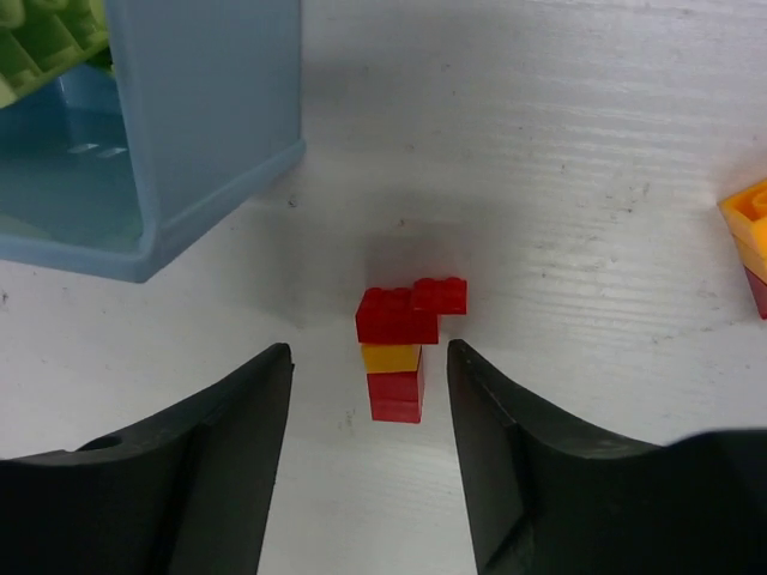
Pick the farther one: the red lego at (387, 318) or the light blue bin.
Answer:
the red lego
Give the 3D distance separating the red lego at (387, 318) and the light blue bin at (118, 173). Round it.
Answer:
approximately 0.08 metres
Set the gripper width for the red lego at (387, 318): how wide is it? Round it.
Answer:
approximately 0.02 metres
